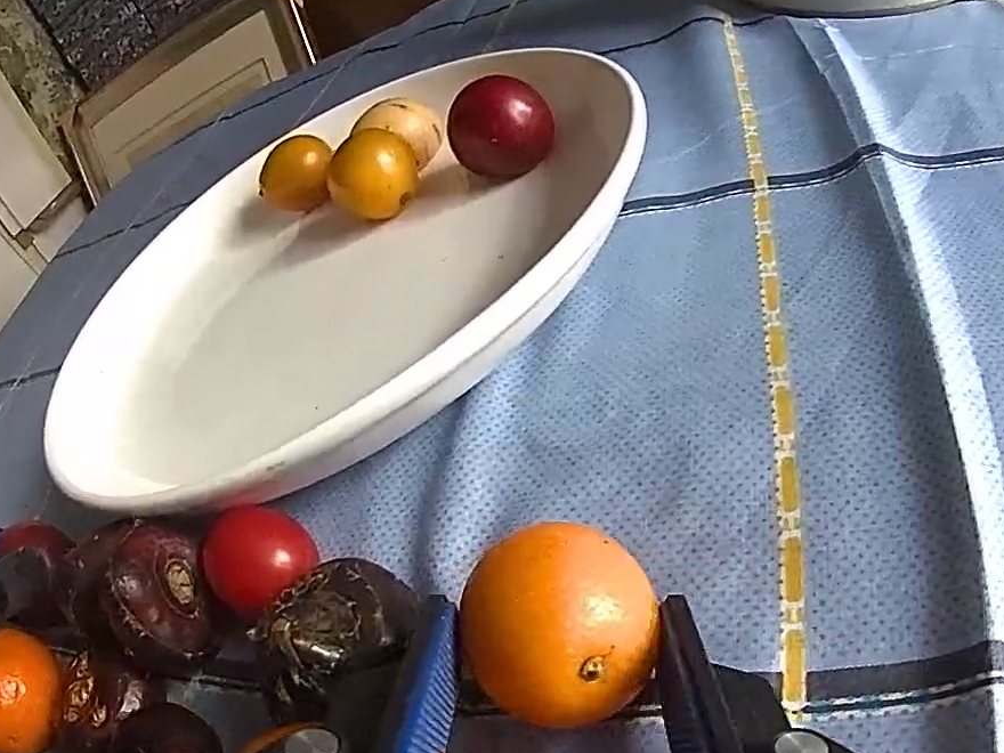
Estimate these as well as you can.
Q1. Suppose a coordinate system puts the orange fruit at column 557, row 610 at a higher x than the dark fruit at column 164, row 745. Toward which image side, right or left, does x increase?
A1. right

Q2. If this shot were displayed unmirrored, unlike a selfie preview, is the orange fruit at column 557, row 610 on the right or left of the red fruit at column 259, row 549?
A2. right

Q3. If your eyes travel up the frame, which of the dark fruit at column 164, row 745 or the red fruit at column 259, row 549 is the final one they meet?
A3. the red fruit

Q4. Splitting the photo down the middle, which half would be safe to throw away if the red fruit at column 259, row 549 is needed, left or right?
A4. right

